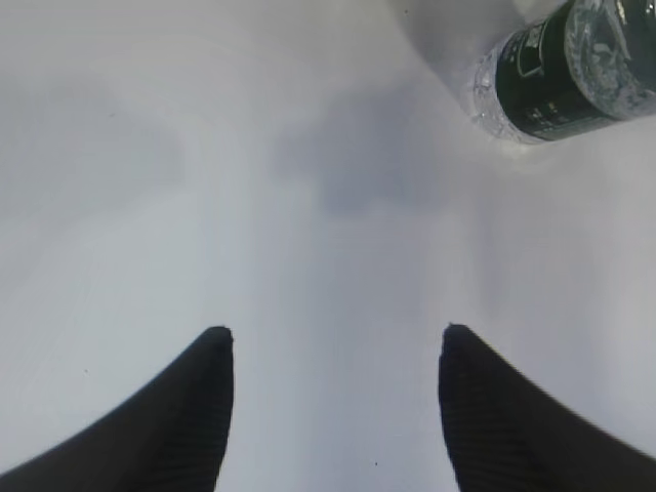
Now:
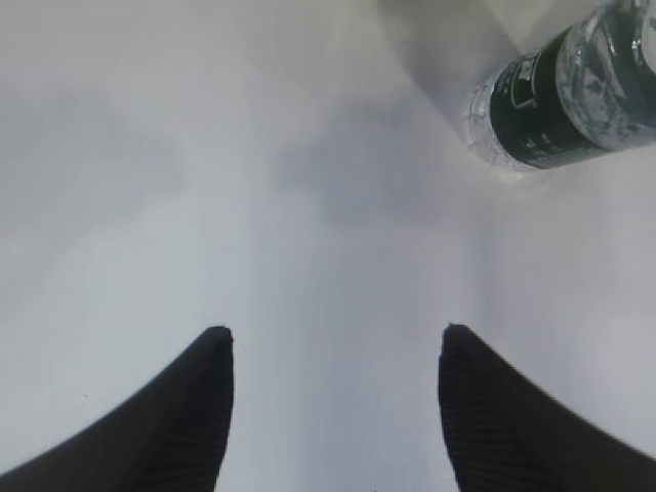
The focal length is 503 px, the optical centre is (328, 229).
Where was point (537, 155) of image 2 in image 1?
[543, 126]
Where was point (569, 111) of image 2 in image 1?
[577, 78]
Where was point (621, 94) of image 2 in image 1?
[631, 61]
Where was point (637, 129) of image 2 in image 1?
[647, 96]
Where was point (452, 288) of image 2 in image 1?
[456, 263]
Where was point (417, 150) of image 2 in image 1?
[421, 123]
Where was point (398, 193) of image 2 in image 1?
[401, 167]
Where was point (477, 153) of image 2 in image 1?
[481, 125]
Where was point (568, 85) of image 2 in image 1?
[577, 52]
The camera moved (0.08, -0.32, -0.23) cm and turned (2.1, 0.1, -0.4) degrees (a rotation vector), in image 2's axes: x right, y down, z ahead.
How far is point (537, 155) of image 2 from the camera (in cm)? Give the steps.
Match in image 1: (543, 126)
Lens distortion: small
With the camera's turn undone = (543, 126) rotated by (-2.1, -0.1, 0.4) degrees = (541, 147)
Shift in y = 147 - 155 = -8 px, too small to triangulate
Estimated depth: about 23.0 cm
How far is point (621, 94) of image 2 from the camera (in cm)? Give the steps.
Match in image 1: (631, 61)
Lens distortion: small
With the camera's turn undone = (631, 61) rotated by (-2.1, -0.1, 0.4) degrees = (627, 83)
Shift in y = 83 - 94 = -11 px
Pixels from centre = 83 - 229 = -146 px
Depth = (focal length * move down - pixels from centre * move ahead) / shift = (503 * (-0.32) - (-146) * (-0.23)) / (-11) = (-160.96 - 33.58) / (-11) = -194.54 / (-11) = 17.7 cm
